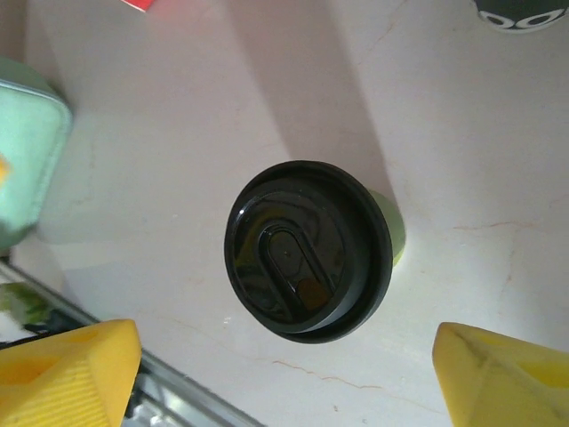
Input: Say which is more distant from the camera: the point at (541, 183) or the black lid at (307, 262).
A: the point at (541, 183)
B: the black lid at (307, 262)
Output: A
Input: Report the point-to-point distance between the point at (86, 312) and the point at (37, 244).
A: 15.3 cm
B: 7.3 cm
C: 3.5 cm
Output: A
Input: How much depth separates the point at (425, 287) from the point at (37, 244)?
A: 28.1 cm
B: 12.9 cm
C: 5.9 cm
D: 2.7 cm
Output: A
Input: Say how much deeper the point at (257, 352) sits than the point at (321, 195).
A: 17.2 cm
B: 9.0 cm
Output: A
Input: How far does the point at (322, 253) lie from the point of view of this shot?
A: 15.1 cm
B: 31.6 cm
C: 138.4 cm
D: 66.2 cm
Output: A
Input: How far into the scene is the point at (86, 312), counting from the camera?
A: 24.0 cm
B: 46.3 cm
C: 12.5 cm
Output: B
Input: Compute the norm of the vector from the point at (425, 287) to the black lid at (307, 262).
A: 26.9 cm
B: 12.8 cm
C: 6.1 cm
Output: B
